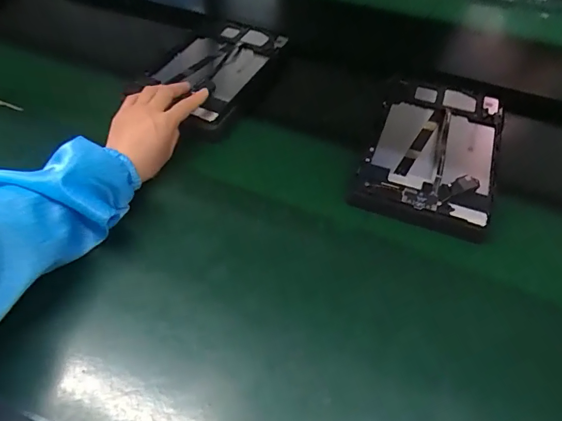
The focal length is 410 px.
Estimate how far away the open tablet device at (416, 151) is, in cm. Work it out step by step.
Endpoints: (455, 88), (414, 225)
Physical size: about 17.7 cm
Size in pixels = sqrt((455 - 414)^2 + (225 - 88)^2) = 143 px
Depth = focal length * physical size / size in pixels = 410 * 17.7 / 143 = 50.7 cm
